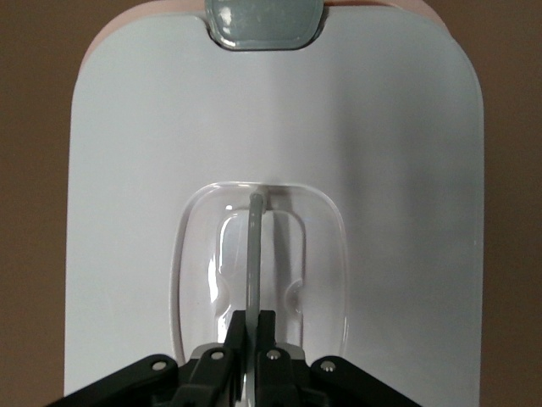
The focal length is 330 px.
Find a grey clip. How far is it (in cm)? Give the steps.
Position in the image: (243, 25)
Edges: (210, 25), (318, 25)
Size in pixels = 318 - 210 = 108 px
True size ≈ 5.8 cm
Distance = focal length × true size / size in pixels = 330 × 5.8 / 108 = 17.7 cm
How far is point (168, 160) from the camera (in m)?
0.182
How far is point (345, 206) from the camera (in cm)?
17.4
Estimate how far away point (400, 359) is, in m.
0.173
